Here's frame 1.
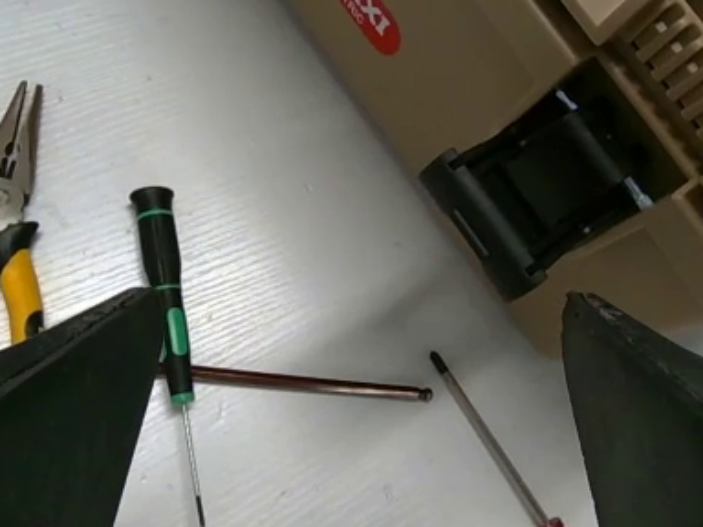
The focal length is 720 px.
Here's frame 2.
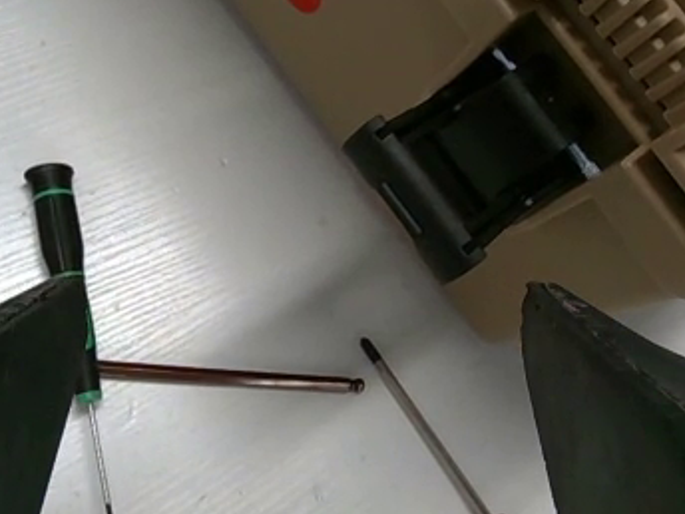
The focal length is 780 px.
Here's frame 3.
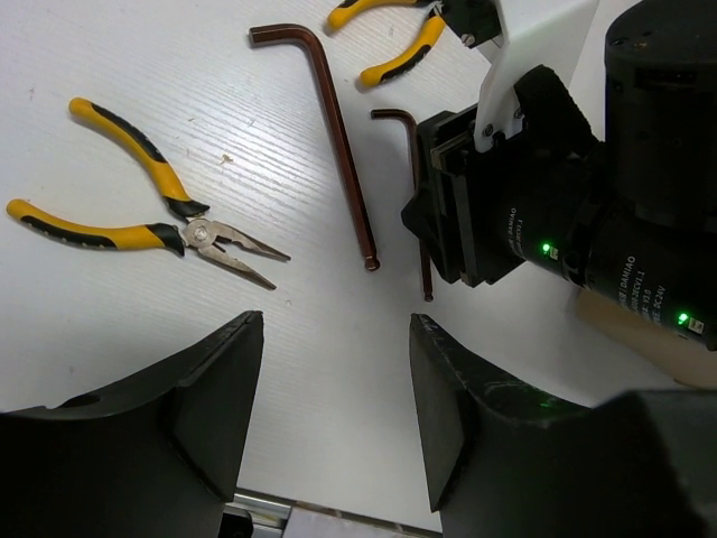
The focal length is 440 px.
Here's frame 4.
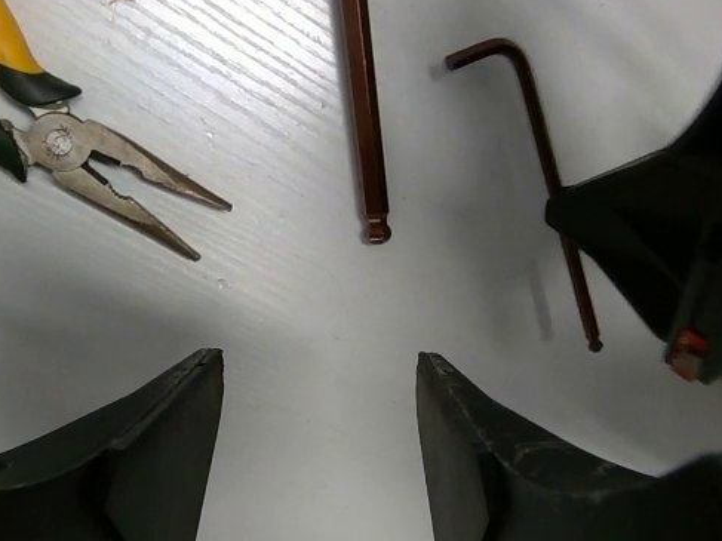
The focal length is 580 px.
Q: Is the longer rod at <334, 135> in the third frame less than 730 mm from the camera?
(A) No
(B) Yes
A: B
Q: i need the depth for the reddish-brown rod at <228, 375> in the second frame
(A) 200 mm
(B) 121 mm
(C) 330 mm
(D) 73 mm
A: C
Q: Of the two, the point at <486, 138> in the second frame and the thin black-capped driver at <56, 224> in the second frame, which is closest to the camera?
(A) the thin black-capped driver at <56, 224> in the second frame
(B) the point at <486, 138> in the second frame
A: B
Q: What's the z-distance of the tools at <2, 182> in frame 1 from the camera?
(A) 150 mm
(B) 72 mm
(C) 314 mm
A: C
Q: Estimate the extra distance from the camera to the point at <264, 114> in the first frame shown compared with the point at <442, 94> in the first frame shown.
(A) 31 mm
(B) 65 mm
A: B
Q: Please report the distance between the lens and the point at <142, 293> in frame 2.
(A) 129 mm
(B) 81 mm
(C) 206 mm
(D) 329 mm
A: D
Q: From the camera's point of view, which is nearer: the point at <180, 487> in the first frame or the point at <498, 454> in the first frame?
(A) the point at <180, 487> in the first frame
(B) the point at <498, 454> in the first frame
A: A
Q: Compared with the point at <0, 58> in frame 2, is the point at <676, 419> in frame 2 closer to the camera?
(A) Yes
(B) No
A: A
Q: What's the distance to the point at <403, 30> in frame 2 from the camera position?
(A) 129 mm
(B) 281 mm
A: B
